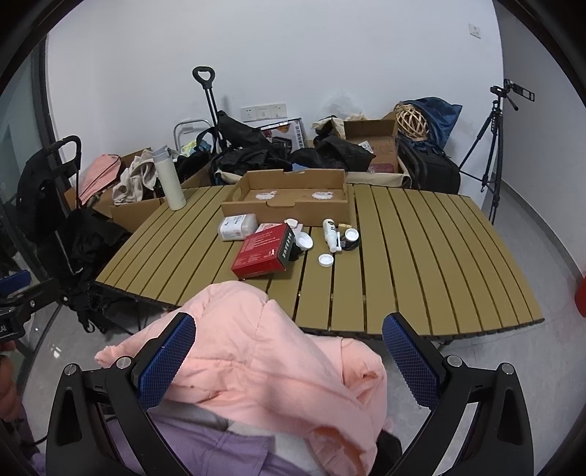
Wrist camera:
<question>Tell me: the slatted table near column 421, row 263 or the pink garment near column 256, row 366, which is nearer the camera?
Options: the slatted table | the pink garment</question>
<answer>the pink garment</answer>
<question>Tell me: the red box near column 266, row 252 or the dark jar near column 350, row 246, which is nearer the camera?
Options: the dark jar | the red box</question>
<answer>the red box</answer>
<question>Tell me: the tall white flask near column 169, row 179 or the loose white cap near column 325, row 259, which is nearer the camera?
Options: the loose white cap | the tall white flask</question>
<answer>the loose white cap</answer>
